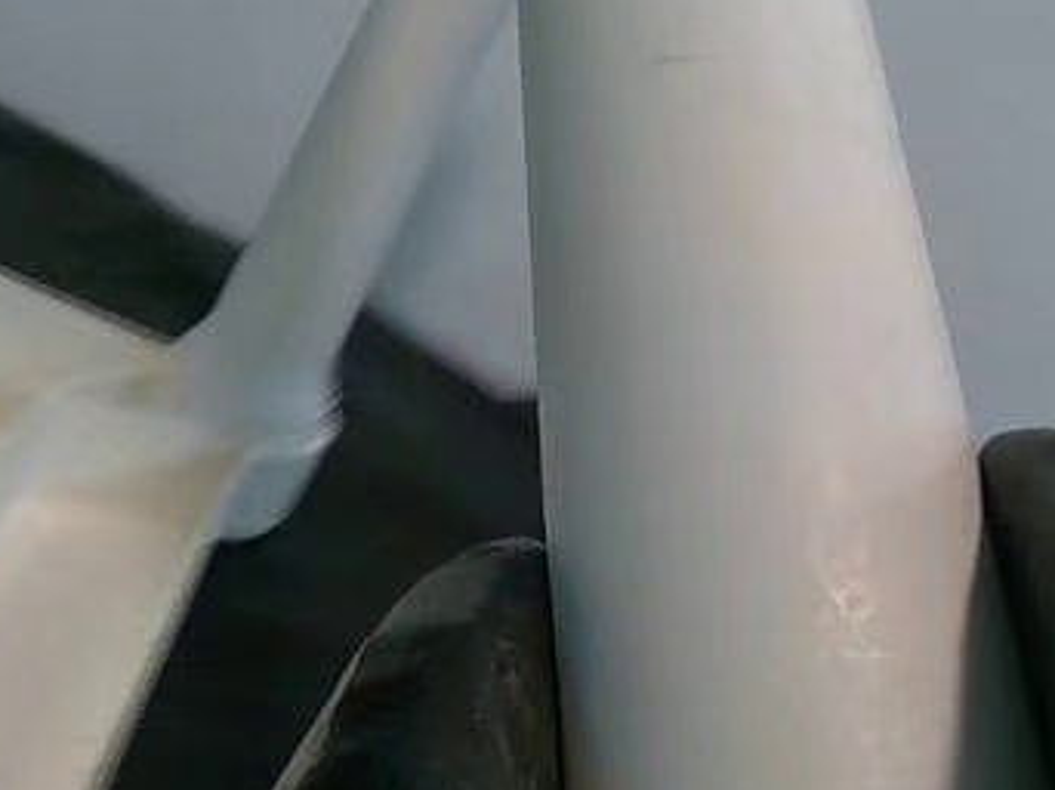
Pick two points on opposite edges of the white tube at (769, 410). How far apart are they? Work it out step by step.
True span ≈ 3.1 cm
Edge pixels: (545, 425), (960, 398)
Span in the image = √((960 - 545)² + (425 - 398)²) = 416 px
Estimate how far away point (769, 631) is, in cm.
7.8
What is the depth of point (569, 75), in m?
0.107
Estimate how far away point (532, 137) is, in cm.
11.0
